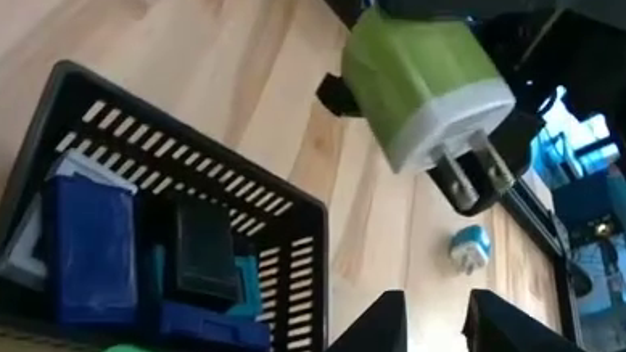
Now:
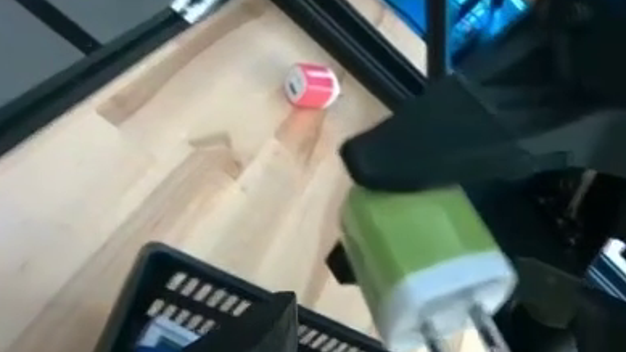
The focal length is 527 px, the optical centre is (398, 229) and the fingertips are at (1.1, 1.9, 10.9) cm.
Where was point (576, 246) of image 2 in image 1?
[532, 89]
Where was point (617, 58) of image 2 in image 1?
out of view
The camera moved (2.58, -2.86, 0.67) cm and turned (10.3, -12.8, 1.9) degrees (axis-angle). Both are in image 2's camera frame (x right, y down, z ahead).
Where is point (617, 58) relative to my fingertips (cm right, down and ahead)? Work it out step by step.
In image 1: out of view, so can't triangulate
Depth by eye: about 12.5 cm
Right of the camera = (x - centre x) * depth / focal length = (617 - 398) * 12.5 / 527 = 5.2 cm
Down from the camera = (y - centre y) * depth / focal length = (58 - 229) * 12.5 / 527 = -4.1 cm
Offset = (right, down, depth) - fingertips = (5.2, -4.1, 12.5) - (1.1, 1.9, 10.9) = (4.1, -6.0, 1.6) cm
Between the fingers? no
